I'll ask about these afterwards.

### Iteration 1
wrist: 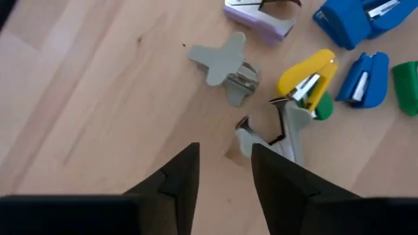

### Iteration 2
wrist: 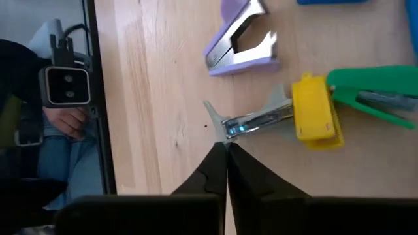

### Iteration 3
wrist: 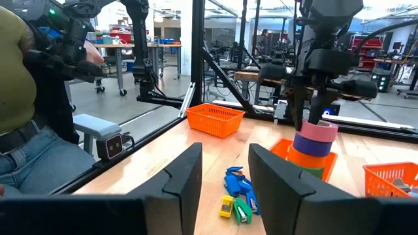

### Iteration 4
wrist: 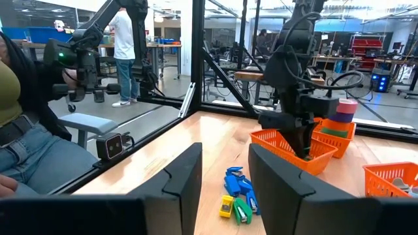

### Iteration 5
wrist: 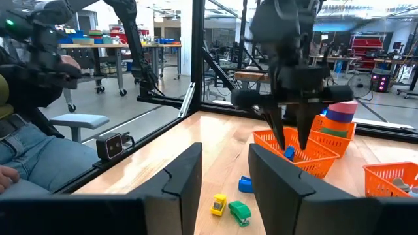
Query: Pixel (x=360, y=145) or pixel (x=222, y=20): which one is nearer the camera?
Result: pixel (x=360, y=145)
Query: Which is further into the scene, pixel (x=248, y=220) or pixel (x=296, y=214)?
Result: pixel (x=248, y=220)
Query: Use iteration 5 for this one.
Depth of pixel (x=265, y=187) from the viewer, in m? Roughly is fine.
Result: 0.08
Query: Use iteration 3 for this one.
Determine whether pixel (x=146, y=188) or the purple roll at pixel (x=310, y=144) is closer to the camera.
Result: pixel (x=146, y=188)
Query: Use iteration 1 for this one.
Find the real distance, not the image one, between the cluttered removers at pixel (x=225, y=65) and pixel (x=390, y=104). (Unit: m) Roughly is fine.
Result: 0.13
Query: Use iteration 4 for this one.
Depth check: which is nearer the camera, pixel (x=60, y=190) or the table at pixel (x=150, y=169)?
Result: pixel (x=60, y=190)
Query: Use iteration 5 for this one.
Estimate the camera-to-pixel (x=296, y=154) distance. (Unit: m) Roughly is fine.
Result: 0.51
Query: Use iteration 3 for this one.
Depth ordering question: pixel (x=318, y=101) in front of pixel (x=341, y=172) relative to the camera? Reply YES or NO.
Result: YES
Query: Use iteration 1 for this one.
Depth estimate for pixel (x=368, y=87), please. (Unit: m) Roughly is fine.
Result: 0.15
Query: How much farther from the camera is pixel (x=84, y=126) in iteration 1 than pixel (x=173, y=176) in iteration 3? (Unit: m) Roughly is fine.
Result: 0.12
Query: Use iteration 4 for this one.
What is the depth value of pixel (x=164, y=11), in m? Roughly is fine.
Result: 4.21
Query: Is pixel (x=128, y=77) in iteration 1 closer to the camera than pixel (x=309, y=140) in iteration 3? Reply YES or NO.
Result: YES
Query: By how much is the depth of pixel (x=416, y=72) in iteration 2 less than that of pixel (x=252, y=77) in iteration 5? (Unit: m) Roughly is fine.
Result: 1.31
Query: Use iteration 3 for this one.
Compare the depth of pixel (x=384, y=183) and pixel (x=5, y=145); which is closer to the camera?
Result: pixel (x=384, y=183)
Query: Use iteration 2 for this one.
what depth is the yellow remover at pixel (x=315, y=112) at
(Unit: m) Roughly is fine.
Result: 0.10
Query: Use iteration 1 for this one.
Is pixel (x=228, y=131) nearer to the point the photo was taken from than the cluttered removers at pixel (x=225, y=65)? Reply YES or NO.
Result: NO
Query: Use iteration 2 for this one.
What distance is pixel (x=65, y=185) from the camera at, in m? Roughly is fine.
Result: 0.60
